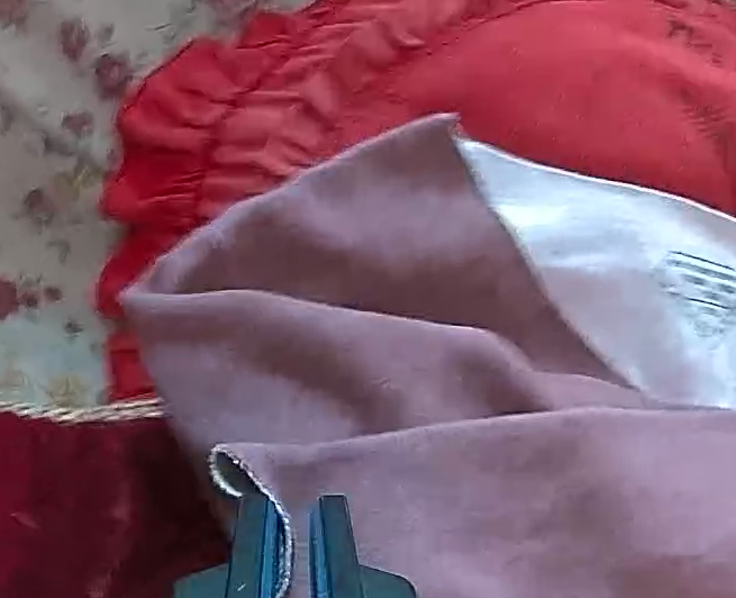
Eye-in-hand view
The spot at pixel (441, 588) has a depth from the camera of 6 in.
The Euclidean distance from the red frilled cushion seen at (525, 69) to the mauve shirt seen at (579, 516) measures 6 in.
The red frilled cushion seen at (525, 69) has a depth from the camera of 9 in.
The range from the camera to the mauve shirt seen at (579, 516) is 7 in.
Between the spot at pixel (420, 18) and the spot at pixel (67, 338), the nearer to the camera turns out to be the spot at pixel (420, 18).
The distance between the lens and the spot at pixel (202, 311) is 7 in.
The segment joining the spot at pixel (202, 311) and the spot at pixel (346, 155) has a length of 3 in.
